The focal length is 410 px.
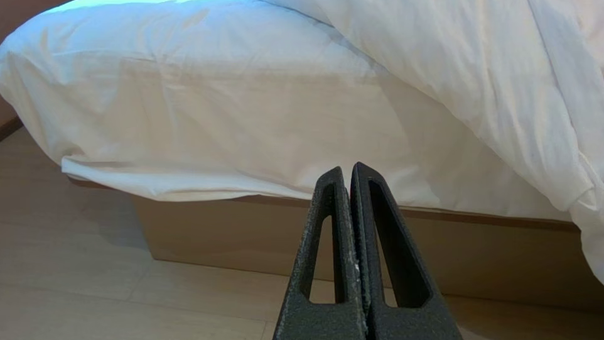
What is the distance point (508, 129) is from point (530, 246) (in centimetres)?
40.7

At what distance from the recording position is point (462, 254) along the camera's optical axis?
0.81 metres

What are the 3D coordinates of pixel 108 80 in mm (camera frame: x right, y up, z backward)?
(-326, 150, -708)

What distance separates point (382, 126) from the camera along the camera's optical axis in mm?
631

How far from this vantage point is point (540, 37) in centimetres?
47.6

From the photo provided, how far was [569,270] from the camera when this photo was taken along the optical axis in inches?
30.55

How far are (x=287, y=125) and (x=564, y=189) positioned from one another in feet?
1.29

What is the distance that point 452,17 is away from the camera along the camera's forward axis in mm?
509

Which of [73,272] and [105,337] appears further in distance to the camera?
[73,272]

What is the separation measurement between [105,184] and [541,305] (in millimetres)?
933

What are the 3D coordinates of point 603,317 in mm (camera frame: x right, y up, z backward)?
(646, -314, -828)

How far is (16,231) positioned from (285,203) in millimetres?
882

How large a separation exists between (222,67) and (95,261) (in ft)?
2.26

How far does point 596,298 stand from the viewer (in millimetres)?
808

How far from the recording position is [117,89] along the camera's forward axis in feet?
2.33

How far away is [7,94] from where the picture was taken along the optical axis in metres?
0.77

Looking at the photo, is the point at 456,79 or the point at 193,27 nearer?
the point at 456,79

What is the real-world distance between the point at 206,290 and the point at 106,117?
1.467ft

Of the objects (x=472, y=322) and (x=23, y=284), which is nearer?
(x=472, y=322)

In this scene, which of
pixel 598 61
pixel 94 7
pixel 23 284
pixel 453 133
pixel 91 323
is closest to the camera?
pixel 598 61

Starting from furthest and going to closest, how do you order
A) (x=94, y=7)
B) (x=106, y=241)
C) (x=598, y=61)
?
(x=106, y=241) → (x=94, y=7) → (x=598, y=61)

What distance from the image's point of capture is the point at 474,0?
51.8 cm

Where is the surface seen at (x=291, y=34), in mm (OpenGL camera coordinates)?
(-15, 211, -655)
